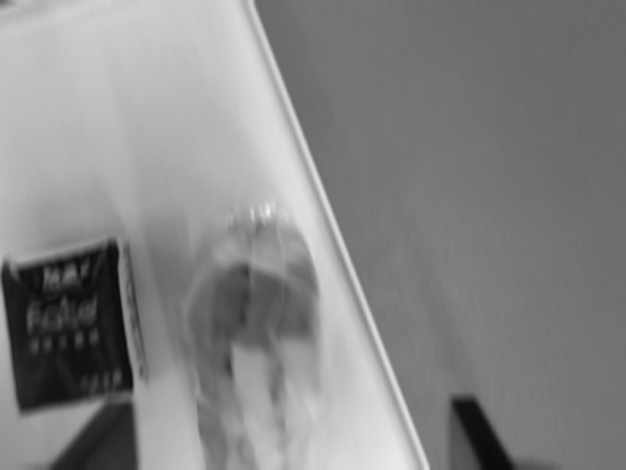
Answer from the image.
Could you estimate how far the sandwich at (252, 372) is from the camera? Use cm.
20.4cm
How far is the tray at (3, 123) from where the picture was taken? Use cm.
30.4cm
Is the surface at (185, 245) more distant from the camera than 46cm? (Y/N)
N
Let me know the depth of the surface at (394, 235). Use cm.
30.5cm
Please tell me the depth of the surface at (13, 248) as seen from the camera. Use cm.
29.8cm
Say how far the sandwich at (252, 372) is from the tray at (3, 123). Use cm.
20.6cm
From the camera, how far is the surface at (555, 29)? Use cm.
31.7cm
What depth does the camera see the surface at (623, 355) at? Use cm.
30.3cm
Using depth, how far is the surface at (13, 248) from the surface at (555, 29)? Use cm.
32.3cm
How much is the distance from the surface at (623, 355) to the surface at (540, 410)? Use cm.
5.6cm
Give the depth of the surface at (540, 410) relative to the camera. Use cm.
29.9cm
